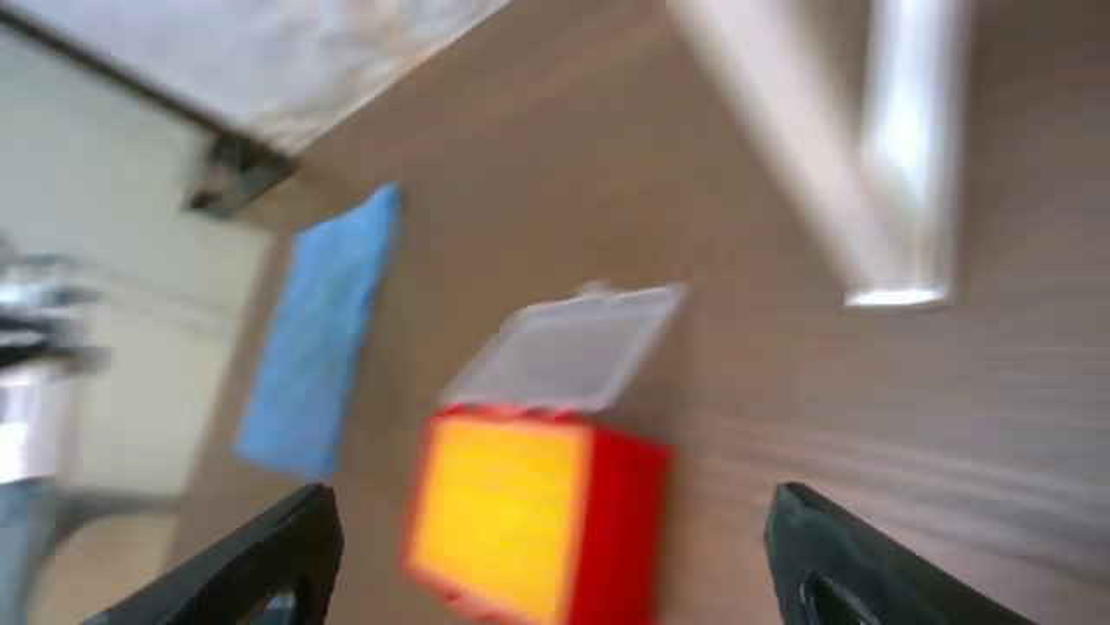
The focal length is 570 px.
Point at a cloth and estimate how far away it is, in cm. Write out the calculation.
Pixel: (321, 334)
Edges: (280, 471), (348, 212)
Size in pixels = √((348 − 280)² + (471 − 212)²) = 268 px
Physical size ≈ 31.5 cm
Depth = focal length × physical size / size in pixels = 570 × 31.5 / 268 = 67.0 cm
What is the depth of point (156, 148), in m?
1.552
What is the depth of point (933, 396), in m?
0.201
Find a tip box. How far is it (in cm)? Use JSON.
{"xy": [528, 500], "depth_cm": 24.8}
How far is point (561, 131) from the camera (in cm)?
42.4
